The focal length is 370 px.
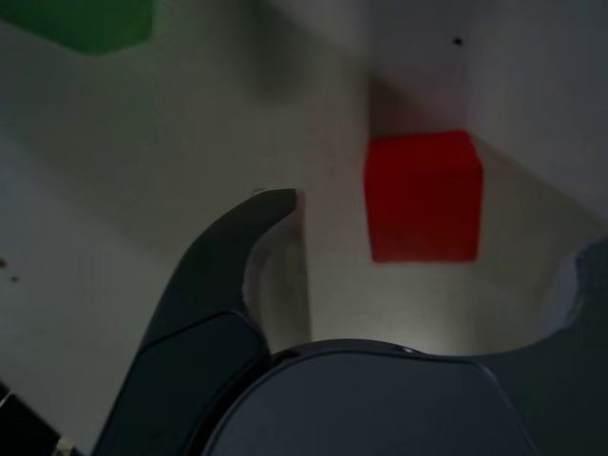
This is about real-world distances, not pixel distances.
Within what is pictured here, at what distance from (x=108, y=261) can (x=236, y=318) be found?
0.209 m

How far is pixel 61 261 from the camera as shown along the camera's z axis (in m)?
0.262

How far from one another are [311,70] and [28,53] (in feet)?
0.460

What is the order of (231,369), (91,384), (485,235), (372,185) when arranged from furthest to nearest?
(91,384) → (485,235) → (372,185) → (231,369)

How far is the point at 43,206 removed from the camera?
0.771 ft

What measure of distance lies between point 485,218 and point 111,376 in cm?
33.1

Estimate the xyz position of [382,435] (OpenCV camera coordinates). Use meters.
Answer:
(0.011, 0.029, 0.051)

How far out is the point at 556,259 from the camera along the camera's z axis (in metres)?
0.169

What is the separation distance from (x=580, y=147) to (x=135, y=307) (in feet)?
0.895

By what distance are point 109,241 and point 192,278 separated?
0.598 ft

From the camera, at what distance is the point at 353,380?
0.190ft

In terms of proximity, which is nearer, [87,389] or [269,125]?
[269,125]

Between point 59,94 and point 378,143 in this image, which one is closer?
point 378,143

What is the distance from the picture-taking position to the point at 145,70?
0.551 ft

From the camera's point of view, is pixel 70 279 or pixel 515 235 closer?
pixel 515 235

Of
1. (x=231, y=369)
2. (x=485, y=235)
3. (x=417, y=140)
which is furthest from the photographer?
(x=485, y=235)

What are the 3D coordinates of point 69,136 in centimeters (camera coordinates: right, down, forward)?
(-12.6, -5.0, 20.0)

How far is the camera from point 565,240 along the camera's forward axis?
163 mm

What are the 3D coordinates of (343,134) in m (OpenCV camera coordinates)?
(0.018, -0.041, 0.161)

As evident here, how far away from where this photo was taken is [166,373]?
65 mm

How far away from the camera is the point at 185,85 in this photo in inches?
6.63

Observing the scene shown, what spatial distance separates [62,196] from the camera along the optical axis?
22.6 centimetres

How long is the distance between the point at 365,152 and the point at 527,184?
0.069 metres
